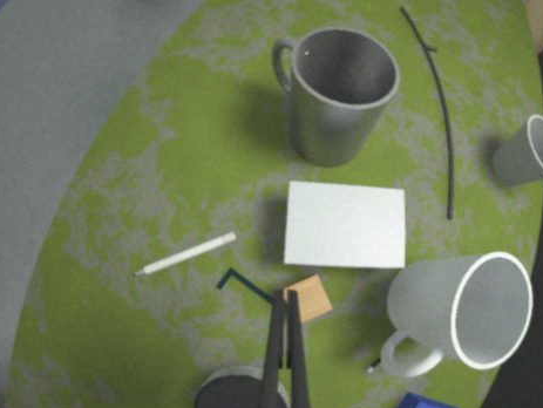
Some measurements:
how far is the point at 522,276 from the hex key at 245,283 in real life
Roughly is fine. about 0.23m
Out of the box at 345,226 and the pen at 187,253, which is closer in? the box
Less than 0.1m from the camera: is that where the bolt at 373,366 is? Write 1 for yes and 0 for no. 0
